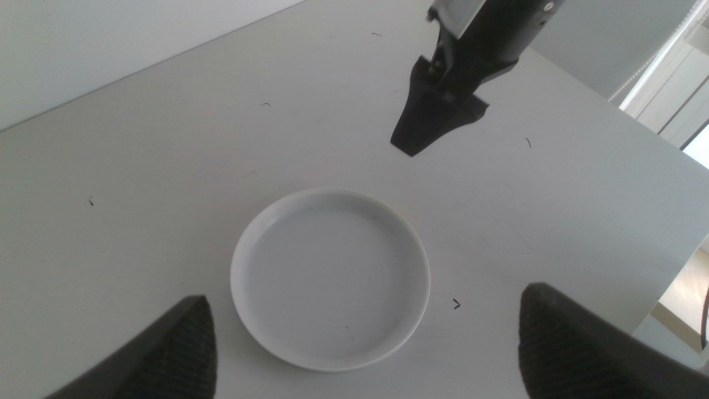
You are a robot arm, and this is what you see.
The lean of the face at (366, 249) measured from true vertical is 87 degrees.
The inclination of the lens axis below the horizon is 52 degrees.
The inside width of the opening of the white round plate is 7.5 in.
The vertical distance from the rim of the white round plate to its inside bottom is 0.8 in.
